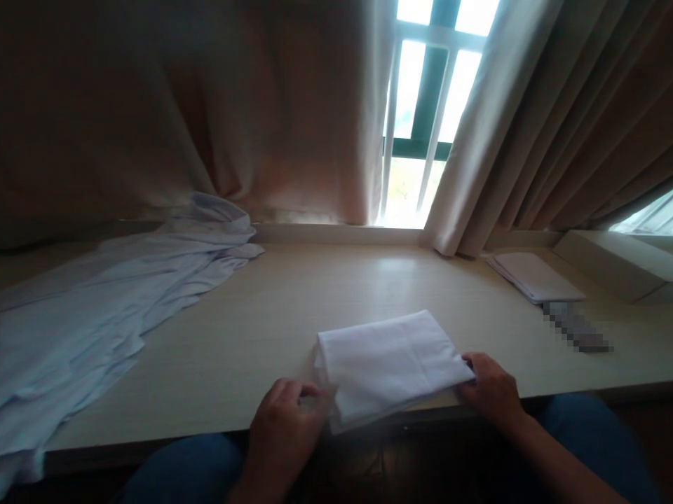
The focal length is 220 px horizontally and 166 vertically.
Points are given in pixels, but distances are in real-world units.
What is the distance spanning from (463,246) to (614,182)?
539mm

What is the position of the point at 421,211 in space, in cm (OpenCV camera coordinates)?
(31.0, -19.9, 77.1)

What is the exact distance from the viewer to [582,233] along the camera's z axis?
0.598 m

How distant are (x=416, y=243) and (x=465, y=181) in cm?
31.3

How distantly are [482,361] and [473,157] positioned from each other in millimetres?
598

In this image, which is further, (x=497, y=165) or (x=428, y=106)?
(x=428, y=106)

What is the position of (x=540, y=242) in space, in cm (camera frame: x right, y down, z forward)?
(78.5, -5.3, 69.6)

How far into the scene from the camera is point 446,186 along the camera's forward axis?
59.0 centimetres

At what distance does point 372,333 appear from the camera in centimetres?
41.8

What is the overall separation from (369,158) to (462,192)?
0.287m

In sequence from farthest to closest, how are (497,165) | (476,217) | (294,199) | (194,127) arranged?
(294,199), (194,127), (476,217), (497,165)

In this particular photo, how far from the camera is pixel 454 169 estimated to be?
0.550 metres

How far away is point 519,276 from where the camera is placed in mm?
539

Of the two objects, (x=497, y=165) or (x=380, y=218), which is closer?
(x=497, y=165)

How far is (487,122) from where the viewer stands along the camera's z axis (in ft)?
1.424

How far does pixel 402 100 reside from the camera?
111.1 cm

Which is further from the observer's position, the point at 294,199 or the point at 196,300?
the point at 294,199

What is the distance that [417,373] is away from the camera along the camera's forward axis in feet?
1.111

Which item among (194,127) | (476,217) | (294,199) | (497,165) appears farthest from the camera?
(294,199)

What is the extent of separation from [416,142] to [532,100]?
329 millimetres

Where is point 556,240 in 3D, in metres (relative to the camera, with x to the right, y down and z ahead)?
(0.864, -0.065, 0.691)

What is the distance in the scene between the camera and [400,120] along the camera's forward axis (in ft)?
3.905

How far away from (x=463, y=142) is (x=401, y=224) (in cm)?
38.9
